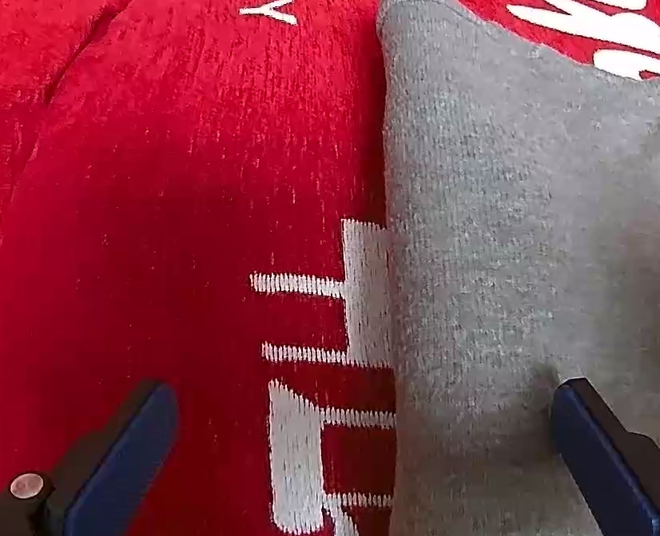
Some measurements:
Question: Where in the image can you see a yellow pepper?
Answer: can't see any yellow pepper

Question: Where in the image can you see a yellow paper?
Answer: no yellow paper in this image

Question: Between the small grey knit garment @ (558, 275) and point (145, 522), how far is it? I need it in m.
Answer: 0.161

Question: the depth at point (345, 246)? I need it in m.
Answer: 0.186

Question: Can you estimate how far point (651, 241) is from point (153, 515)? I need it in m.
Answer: 0.205

